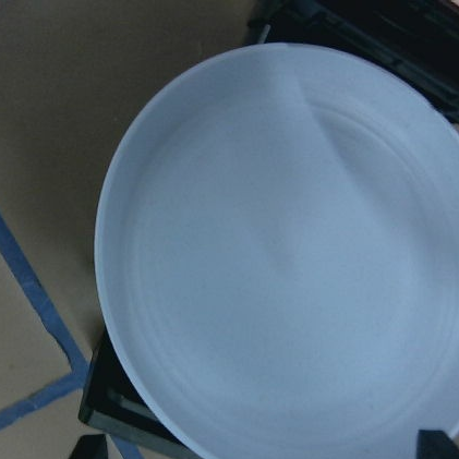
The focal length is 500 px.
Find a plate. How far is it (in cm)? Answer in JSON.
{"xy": [301, 262], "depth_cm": 25.8}
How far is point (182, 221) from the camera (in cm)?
24.5
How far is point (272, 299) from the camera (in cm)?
25.6
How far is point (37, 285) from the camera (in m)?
0.257
